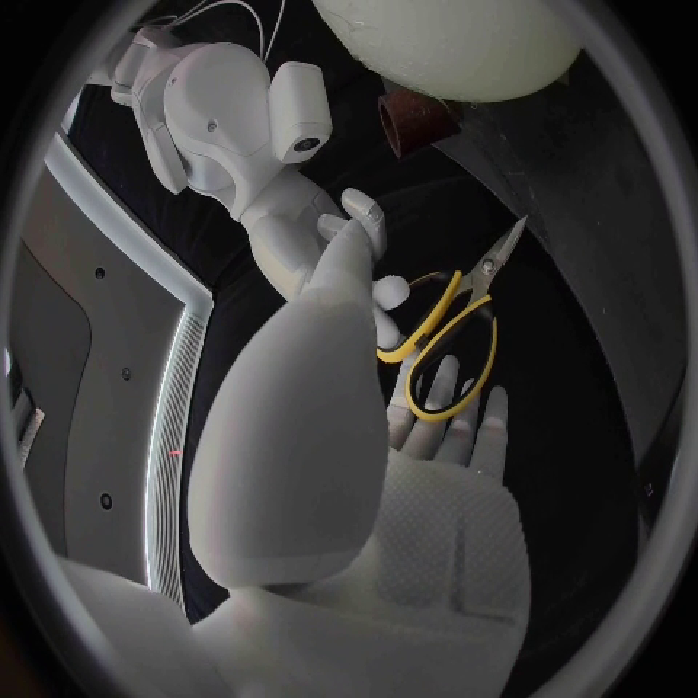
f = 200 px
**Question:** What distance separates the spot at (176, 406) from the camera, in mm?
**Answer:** I'd estimate 1070 mm.

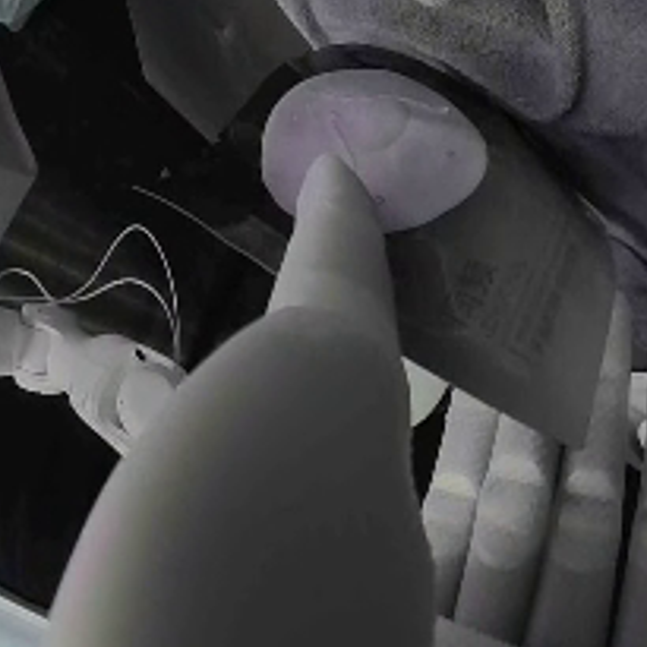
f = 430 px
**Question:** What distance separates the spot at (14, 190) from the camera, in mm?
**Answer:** I'd estimate 284 mm.

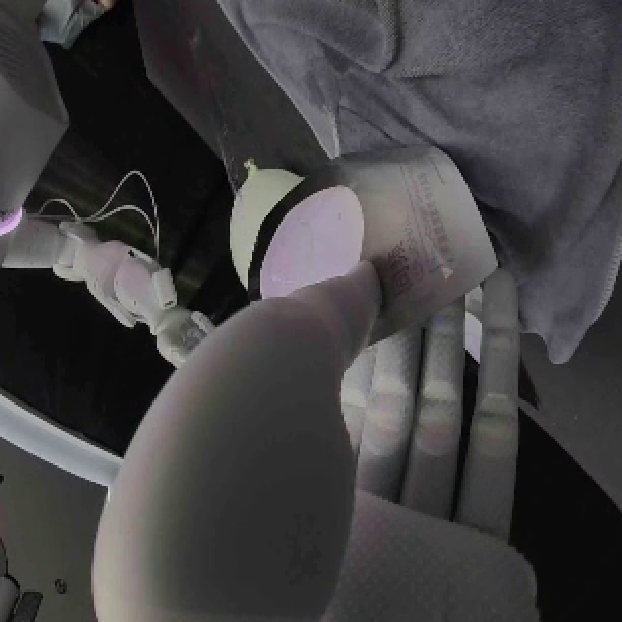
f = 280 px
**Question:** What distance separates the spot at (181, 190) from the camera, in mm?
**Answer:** I'd estimate 1286 mm.

